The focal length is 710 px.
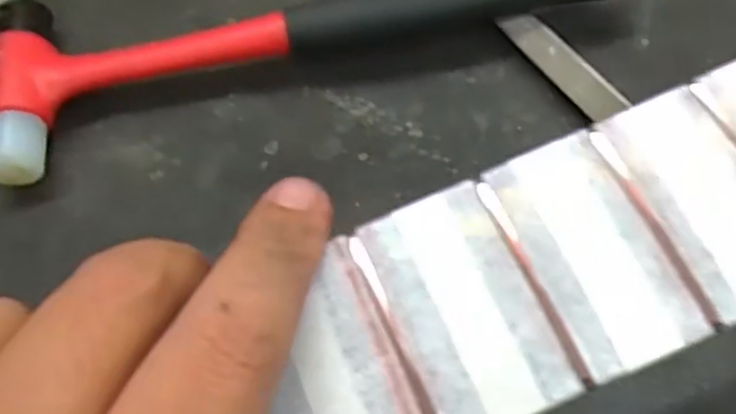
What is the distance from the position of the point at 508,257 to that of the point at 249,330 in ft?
0.172

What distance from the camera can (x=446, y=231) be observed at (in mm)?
144

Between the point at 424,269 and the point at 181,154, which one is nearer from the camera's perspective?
the point at 424,269

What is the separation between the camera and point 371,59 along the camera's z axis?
28.9 cm

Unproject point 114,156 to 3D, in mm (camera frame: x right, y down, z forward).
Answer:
(-96, -19, 280)

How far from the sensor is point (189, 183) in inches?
10.98

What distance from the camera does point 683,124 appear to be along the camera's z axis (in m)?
0.146

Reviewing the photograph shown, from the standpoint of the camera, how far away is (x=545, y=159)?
0.485 ft

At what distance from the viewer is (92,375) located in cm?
11.5

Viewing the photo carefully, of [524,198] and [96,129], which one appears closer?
[524,198]

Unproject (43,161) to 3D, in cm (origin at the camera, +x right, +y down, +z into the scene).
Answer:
(-11.9, -1.7, 27.5)

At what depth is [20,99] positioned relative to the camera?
0.276 meters

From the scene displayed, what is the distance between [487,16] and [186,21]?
5.14 inches

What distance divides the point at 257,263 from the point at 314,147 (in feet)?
0.512

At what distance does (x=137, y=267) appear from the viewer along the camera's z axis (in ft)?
0.431

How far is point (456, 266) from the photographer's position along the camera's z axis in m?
0.140

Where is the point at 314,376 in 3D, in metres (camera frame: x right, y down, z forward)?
(-0.010, 0.031, 0.135)

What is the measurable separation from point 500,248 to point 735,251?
4.6 centimetres

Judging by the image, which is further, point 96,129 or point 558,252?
point 96,129

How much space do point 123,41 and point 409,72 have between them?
122 mm

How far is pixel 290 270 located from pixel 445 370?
0.034m
